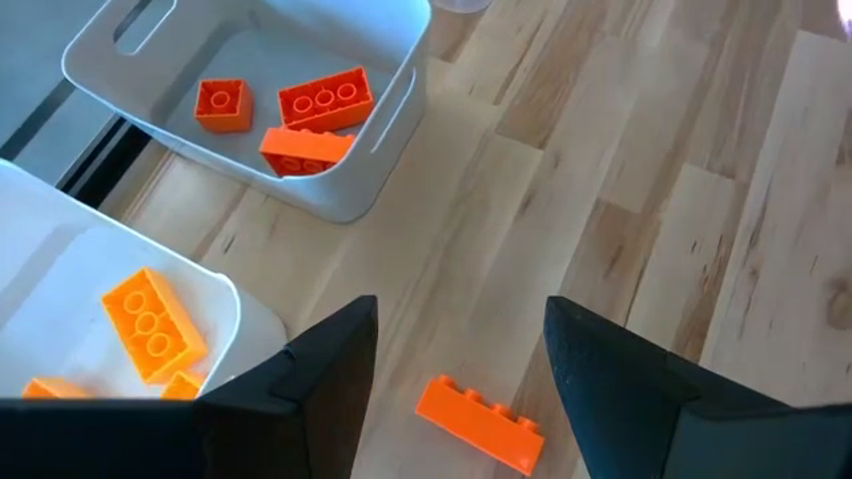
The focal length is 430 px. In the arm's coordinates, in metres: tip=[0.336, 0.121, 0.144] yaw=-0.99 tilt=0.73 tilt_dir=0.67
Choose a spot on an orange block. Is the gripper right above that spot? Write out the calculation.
Orange block: at (481, 422)
Spot straight below the gripper: (469, 373)
Offset right in the picture ≈ 0.005 m
Offset up in the picture ≈ -0.027 m
Picture right, in the arm's axes = (cos(yaw), sin(yaw)) = (cos(-0.99), sin(-0.99)) = (0.549, -0.836)
Picture up, in the arm's axes = (-sin(yaw), cos(yaw)) = (0.836, 0.549)
Move = offset right * picture right + offset up * picture up = 0.005 * (0.549, -0.836) + (-0.027) * (0.836, 0.549) = (-0.020, -0.019) m
Target = tip + move = (0.336, 0.121) + (-0.020, -0.019) = (0.316, 0.102) m
Length of the move = sqrt((-0.020)^2 + (-0.019)^2) = 0.028 m
Lined up (within 0.02 m)? 0.028 >= 0.02, so no
